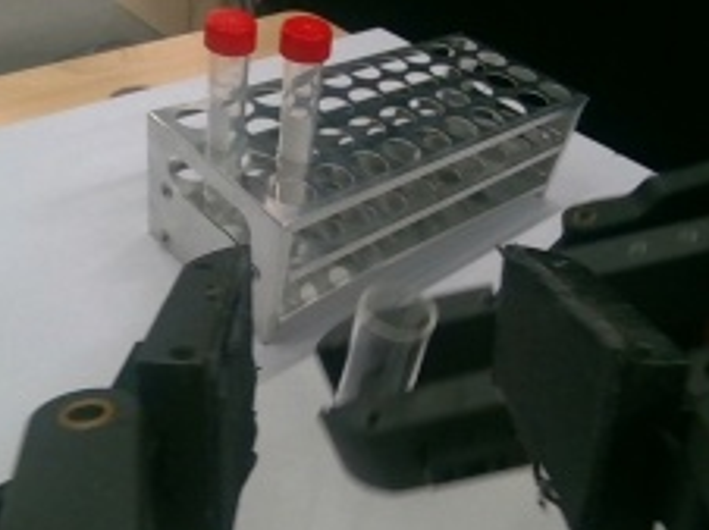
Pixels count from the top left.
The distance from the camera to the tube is 14 cm.
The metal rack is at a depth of 33 cm.
